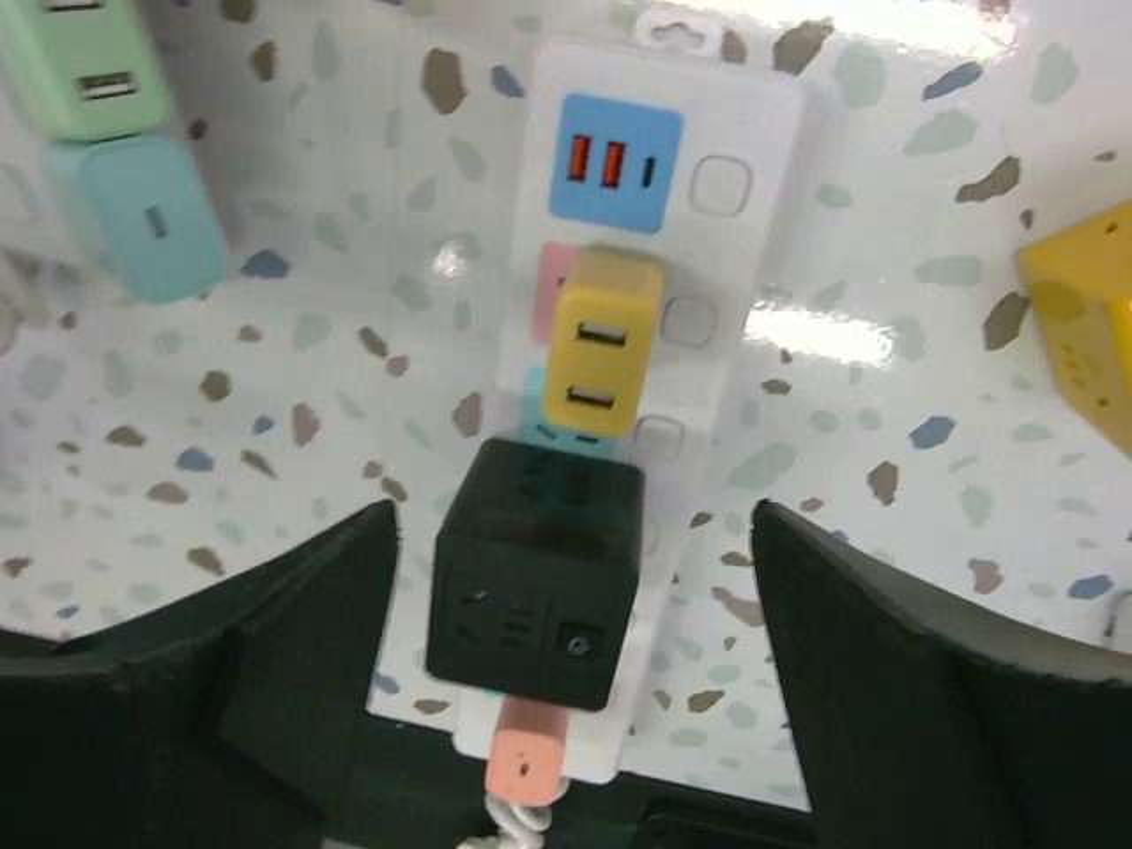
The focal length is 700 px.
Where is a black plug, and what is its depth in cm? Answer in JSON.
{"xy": [540, 550], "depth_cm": 19.4}
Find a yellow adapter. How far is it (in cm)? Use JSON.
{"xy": [600, 345], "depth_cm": 17.6}
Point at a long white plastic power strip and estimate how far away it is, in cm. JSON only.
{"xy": [743, 107], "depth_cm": 19.1}
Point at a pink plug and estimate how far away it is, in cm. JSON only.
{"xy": [526, 766], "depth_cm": 26.3}
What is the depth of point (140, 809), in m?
0.065
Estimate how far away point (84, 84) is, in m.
0.162
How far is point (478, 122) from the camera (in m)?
0.227
